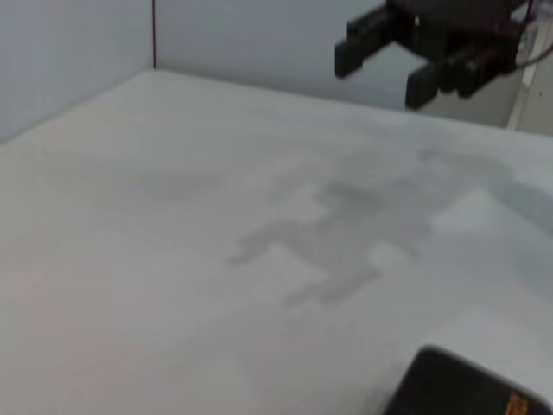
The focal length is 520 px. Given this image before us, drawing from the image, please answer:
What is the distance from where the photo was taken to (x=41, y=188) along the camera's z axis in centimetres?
42.6

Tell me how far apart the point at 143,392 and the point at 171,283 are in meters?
0.09

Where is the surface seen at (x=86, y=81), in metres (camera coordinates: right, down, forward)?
(-0.203, -0.142, 0.586)

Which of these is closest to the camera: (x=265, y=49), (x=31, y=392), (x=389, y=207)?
(x=31, y=392)

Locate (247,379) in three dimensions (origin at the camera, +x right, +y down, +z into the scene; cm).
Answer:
(-1.2, 8.9, 27.8)

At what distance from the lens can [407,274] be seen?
0.38 metres

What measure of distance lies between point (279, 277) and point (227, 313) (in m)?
0.05

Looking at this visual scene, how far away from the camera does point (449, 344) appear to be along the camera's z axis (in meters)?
0.32

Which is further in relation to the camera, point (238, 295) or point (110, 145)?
point (110, 145)

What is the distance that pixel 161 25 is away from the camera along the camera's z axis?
708 millimetres

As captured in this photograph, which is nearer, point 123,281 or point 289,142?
point 123,281

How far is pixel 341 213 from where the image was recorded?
0.44 metres

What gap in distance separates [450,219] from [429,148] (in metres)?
0.16

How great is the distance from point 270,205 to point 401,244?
111 millimetres

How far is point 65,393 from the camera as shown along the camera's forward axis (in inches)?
10.21

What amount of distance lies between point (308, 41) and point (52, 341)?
520 mm

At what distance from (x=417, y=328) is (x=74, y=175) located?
0.992 feet

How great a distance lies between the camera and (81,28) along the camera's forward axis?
556 mm

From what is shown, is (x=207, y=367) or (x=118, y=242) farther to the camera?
(x=118, y=242)

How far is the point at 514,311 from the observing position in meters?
0.35

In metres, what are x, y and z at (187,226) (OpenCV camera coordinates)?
(-0.064, 0.012, 0.401)

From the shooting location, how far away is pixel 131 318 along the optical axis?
30.9 centimetres

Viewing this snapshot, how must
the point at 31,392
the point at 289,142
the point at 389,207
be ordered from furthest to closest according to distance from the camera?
the point at 289,142
the point at 389,207
the point at 31,392
